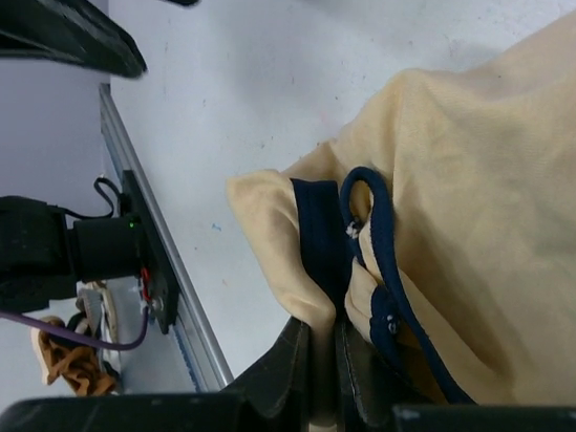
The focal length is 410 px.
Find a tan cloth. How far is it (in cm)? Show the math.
Location: (78, 365)
Opposite edges: (43, 358), (114, 381)
Span in the image = √((114 − 43)² + (381 − 358)²) = 75 px
True span ≈ 11.7 cm
Depth = focal length × true span / span in the image = 410 × 11.7 / 75 = 64.0 cm
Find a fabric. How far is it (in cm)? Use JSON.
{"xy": [511, 164], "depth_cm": 8.5}
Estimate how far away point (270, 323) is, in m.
0.220
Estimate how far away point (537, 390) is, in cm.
9.2
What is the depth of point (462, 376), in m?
0.097
